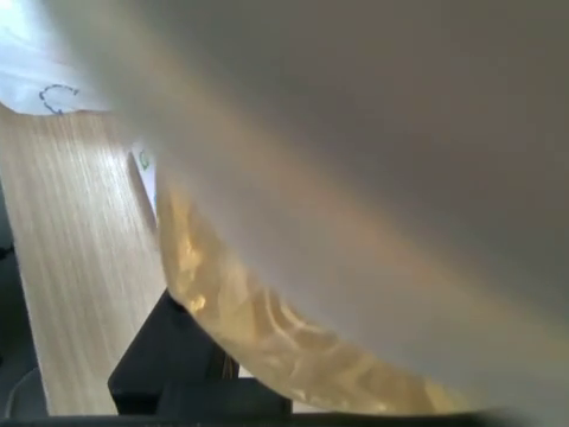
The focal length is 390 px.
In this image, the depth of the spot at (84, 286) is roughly 0.333 metres.
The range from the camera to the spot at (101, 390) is 0.313 metres.
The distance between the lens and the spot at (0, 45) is 0.315 metres.
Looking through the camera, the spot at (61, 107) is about 0.372 metres away.
